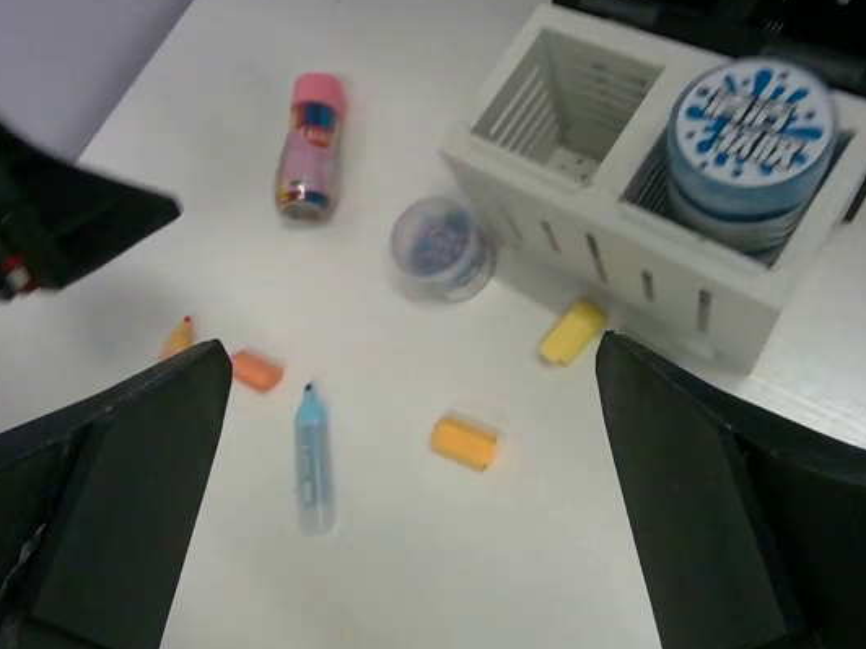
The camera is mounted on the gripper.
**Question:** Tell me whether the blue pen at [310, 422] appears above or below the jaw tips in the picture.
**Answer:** below

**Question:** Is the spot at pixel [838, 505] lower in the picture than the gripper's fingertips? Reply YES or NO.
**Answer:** YES

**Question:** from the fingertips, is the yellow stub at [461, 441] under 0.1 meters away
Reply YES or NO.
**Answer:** NO

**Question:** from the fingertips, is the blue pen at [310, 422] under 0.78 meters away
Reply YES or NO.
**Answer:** YES

